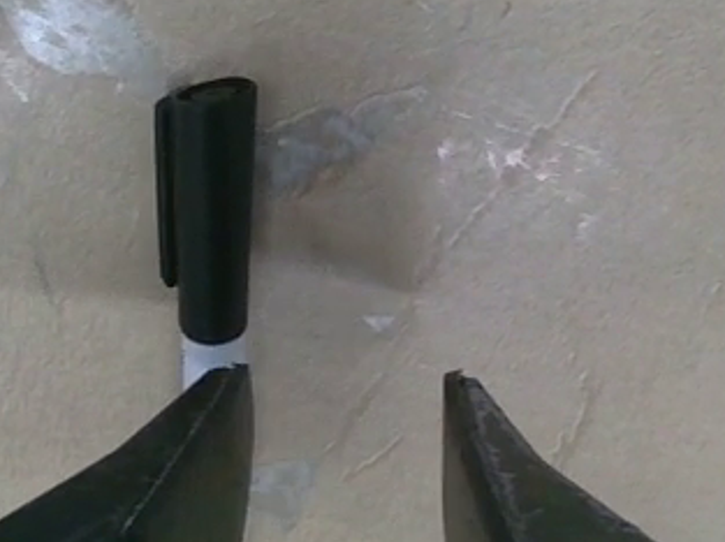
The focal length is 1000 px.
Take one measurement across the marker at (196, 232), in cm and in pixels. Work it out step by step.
Physical span ≈ 1.4 cm
Endpoints: (160, 232), (249, 232)
Apparent span = 249 - 160 = 89 px
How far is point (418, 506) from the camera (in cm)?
19.0
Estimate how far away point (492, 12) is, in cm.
14.4
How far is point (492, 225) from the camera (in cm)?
16.1
